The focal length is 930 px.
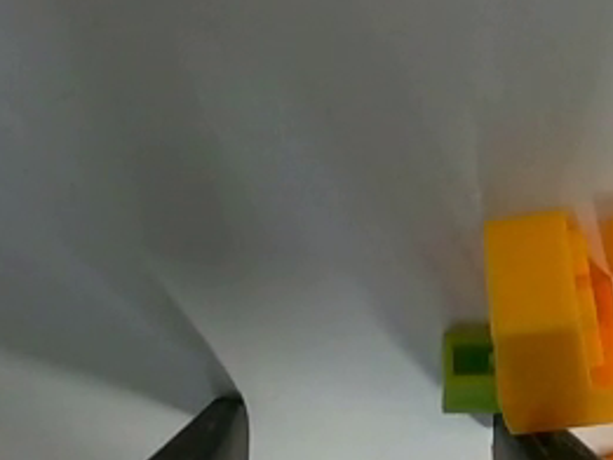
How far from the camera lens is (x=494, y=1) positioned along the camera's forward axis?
0.269ft

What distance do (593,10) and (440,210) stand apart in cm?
3.1

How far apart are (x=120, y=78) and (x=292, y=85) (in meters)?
0.017

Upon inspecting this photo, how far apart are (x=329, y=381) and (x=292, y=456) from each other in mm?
29

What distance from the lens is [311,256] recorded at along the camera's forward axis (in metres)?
0.115

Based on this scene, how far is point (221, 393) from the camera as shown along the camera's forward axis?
0.475ft

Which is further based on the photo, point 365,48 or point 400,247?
point 400,247

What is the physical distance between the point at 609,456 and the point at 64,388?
92 mm

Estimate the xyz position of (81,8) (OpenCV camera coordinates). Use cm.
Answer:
(-2.0, -2.0, 8.6)

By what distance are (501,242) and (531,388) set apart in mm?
17

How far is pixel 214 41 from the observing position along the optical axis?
8.8 cm

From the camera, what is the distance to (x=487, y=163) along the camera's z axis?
99mm

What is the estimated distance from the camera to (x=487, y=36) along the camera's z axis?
3.35 inches

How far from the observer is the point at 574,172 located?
0.327 ft

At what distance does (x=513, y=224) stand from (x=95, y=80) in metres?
0.049

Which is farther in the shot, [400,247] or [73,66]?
[400,247]

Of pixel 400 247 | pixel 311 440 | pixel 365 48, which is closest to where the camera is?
pixel 365 48

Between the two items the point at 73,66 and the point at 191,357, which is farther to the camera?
the point at 191,357

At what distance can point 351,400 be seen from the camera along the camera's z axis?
14.4 centimetres

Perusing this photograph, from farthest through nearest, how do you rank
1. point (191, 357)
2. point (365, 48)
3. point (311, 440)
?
1. point (311, 440)
2. point (191, 357)
3. point (365, 48)

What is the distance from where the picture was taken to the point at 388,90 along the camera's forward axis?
0.301 ft

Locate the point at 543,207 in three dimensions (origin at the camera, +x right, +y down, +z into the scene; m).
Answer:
(0.027, -0.003, 0.105)

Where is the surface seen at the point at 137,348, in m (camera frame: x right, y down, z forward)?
(-0.024, 0.017, 0.135)
